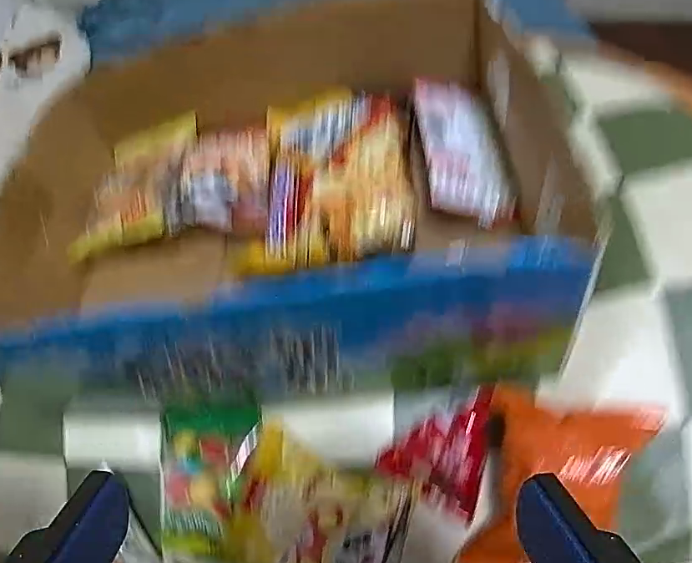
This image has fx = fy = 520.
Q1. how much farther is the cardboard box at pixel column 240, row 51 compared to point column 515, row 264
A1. 19.1 centimeters

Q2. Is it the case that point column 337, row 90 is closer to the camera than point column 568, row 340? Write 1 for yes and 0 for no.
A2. 0

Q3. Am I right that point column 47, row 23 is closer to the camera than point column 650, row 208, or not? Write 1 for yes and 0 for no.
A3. 0

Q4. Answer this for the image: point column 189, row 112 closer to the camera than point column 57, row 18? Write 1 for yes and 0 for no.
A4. 1

